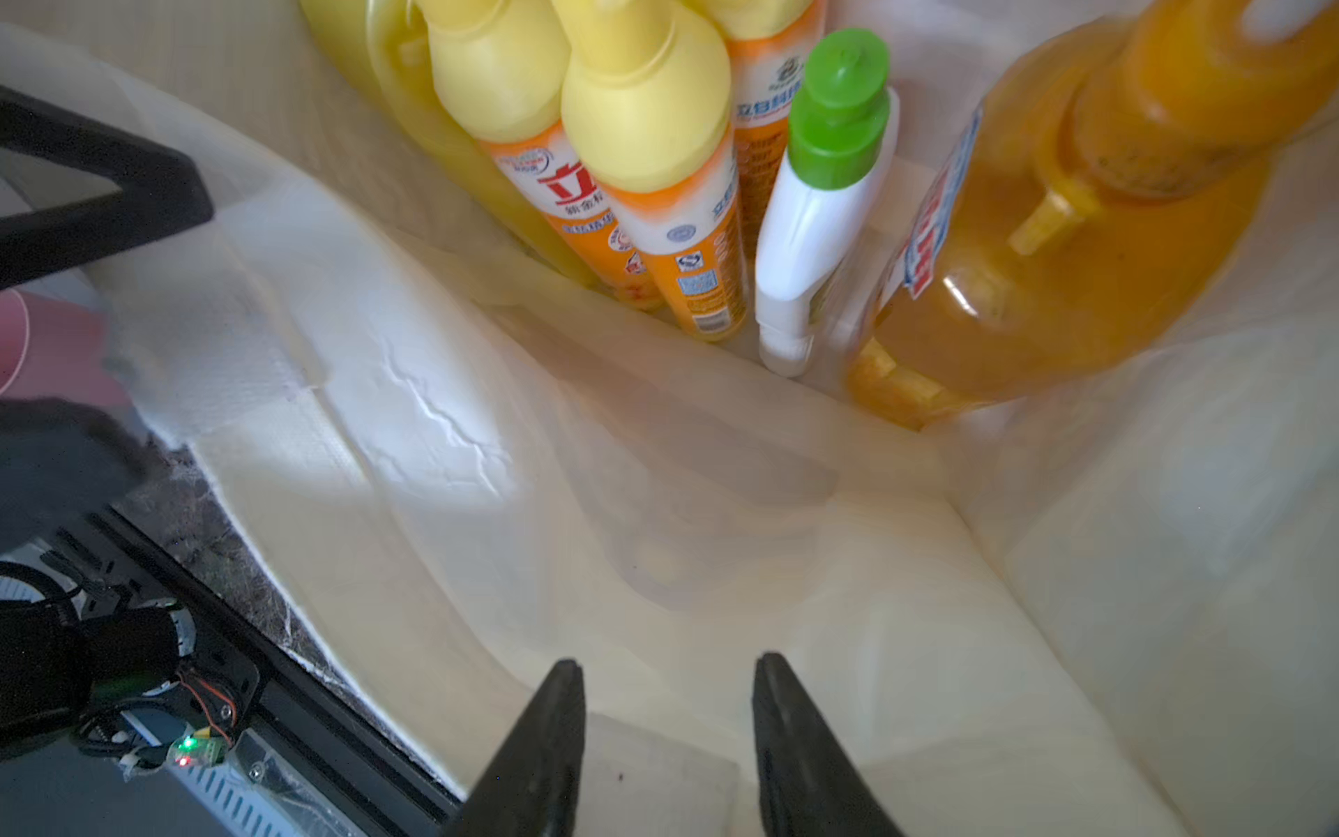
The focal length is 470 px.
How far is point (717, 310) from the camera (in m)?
0.266
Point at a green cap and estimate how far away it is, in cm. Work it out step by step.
Location: (839, 111)
Endpoints: (795, 95), (887, 122)
Apparent size = √((887 - 795)² + (122 - 95)²) = 96 px
True size ≈ 2.8 cm
Distance = focal length · true size / apparent size = 470 · 2.8 / 96 = 13.7 cm
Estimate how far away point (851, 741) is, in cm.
12.5
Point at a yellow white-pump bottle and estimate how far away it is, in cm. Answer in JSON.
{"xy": [648, 109], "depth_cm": 13.0}
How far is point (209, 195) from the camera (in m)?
0.123
